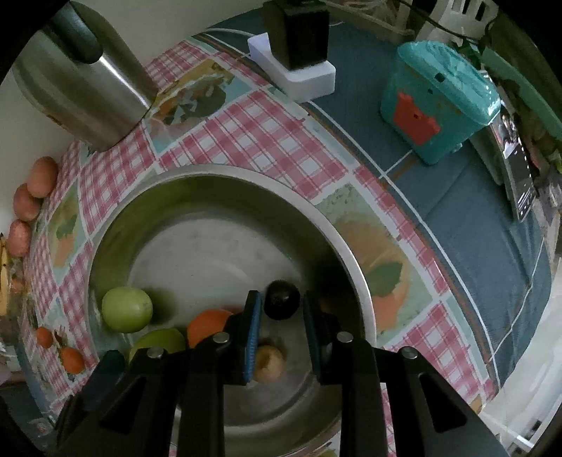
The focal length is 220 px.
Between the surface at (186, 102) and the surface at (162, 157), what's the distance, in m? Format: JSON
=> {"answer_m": 0.071}
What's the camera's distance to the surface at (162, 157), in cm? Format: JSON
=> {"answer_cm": 17.3}
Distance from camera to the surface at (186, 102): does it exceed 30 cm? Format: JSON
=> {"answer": false}
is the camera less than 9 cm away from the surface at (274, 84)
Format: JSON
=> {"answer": false}
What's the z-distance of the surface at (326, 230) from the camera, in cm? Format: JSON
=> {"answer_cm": 11.5}
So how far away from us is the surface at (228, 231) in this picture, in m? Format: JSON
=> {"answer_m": 0.152}
